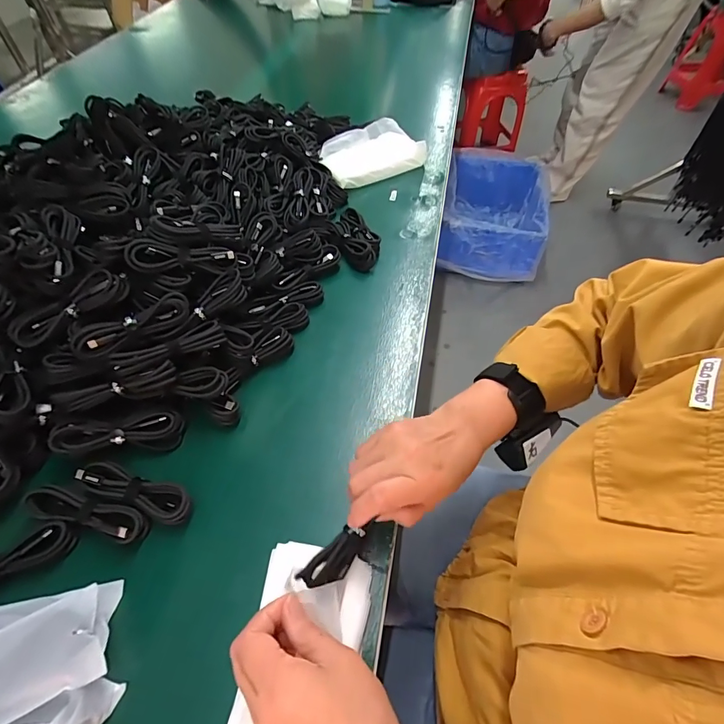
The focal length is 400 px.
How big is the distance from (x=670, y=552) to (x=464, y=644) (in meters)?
0.22

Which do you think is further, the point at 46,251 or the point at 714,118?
the point at 714,118

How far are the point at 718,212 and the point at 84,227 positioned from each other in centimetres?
198.5

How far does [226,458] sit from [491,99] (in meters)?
2.15

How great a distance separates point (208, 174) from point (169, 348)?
0.31 m

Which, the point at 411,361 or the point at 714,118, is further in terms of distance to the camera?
the point at 714,118

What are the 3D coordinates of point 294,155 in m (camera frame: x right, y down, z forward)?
(-0.108, -0.330, 0.636)

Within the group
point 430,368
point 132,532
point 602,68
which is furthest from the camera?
point 602,68

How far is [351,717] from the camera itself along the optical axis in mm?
227

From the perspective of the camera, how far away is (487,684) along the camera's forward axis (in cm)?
30.0

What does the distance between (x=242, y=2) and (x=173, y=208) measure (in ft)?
4.00

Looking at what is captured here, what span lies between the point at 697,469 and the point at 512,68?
2128mm

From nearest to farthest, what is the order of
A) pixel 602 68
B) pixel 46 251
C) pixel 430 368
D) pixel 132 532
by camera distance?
pixel 132 532 < pixel 46 251 < pixel 430 368 < pixel 602 68

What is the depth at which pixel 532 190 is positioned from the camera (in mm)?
1652

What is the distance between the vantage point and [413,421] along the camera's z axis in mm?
348

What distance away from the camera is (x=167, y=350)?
1.299 feet

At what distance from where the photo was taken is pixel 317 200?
59.0cm

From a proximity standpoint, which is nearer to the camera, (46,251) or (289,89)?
(46,251)

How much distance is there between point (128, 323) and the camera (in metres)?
0.39

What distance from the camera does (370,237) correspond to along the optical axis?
1.917ft

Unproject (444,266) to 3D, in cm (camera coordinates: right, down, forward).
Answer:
(32.8, -38.0, 159.0)

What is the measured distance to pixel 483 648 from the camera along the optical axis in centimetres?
31.4

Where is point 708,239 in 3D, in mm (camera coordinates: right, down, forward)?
(1334, -471, 1534)
